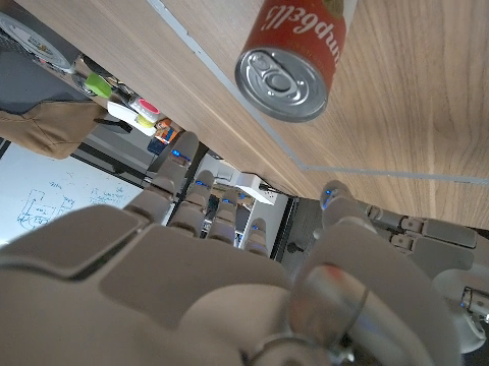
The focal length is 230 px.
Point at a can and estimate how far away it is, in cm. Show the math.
Pixel: (287, 62)
Edges: (247, 38), (336, 65)
Size in pixels = sqrt((336 - 247)^2 + (65 - 38)^2) = 93 px
Physical size: about 5.9 cm
Depth = focal length * physical size / size in pixels = 230 * 5.9 / 93 = 14.6 cm
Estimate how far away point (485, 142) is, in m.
0.266
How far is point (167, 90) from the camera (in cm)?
42.8
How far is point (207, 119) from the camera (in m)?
0.480
